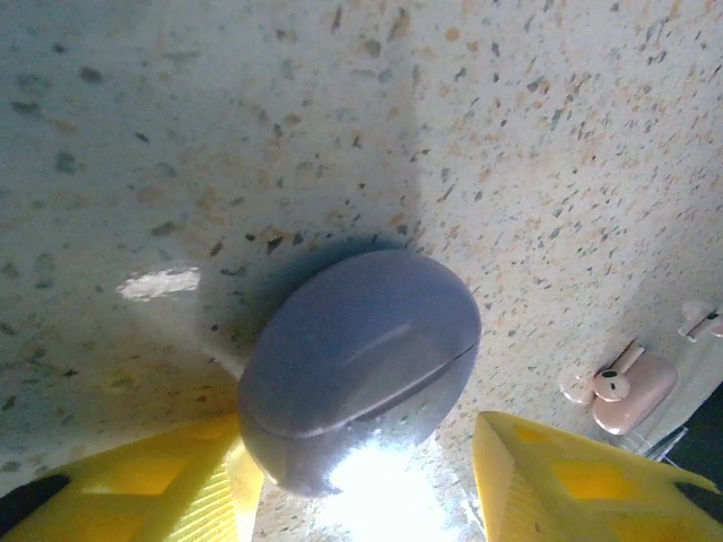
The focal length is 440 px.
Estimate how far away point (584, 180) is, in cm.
10.9
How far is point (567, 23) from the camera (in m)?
0.077
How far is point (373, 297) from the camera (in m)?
0.066
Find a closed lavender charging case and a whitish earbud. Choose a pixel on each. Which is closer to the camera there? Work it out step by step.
Closed lavender charging case: at (359, 359), depth ≈ 6.3 cm
Whitish earbud: at (616, 382), depth ≈ 20.9 cm
Depths: 6.3 < 20.9
Closer to the camera: closed lavender charging case
